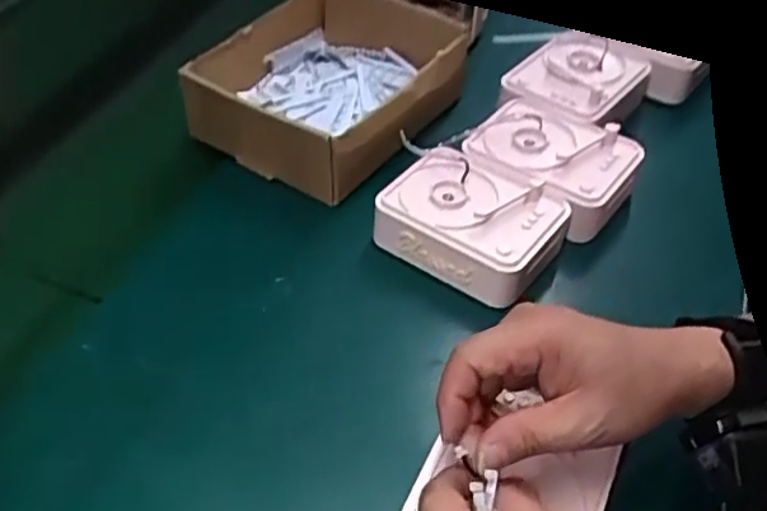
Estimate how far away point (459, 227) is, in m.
0.532
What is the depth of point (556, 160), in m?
0.573
